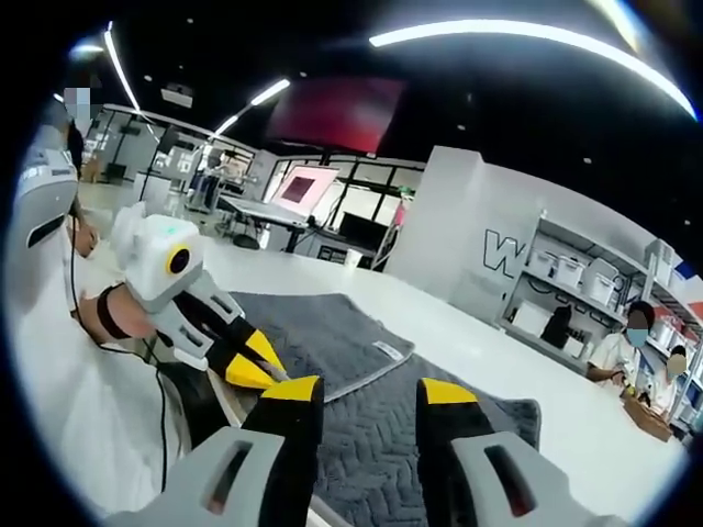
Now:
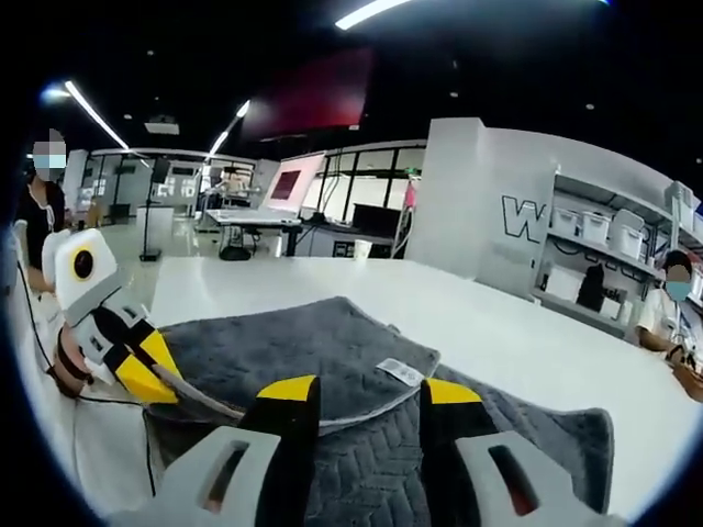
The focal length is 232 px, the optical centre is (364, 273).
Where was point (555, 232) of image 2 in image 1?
[530, 270]
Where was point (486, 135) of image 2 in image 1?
[482, 170]
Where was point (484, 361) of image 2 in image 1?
[446, 358]
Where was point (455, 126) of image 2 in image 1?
[455, 156]
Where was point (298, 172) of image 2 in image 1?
[312, 181]
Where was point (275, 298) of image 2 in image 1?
[287, 285]
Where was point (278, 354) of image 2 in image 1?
[298, 323]
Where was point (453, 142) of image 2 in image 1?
[450, 170]
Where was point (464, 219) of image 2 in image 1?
[446, 245]
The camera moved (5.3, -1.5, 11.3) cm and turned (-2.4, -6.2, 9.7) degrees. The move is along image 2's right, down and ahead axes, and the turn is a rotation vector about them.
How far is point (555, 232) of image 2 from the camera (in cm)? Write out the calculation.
Same point in image 1: (530, 270)
Lens distortion: too large to triangulate
Depth by eye ≈ 151.4 cm
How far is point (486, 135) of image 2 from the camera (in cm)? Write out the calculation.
Same point in image 1: (482, 170)
Lens distortion: too large to triangulate
Depth by eye ≈ 226.1 cm
